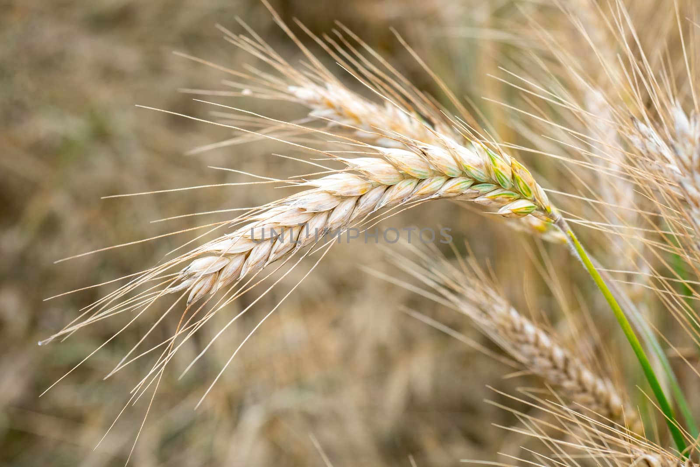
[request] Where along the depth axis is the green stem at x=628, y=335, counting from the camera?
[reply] Roughly 113 mm
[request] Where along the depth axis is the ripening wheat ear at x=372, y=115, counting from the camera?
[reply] Roughly 142 mm
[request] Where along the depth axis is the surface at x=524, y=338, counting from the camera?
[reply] Roughly 146 mm
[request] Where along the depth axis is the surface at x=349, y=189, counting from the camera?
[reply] Roughly 106 mm
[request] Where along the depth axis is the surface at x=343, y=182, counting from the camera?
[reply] Roughly 105 mm
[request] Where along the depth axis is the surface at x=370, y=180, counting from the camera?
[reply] Roughly 106 mm
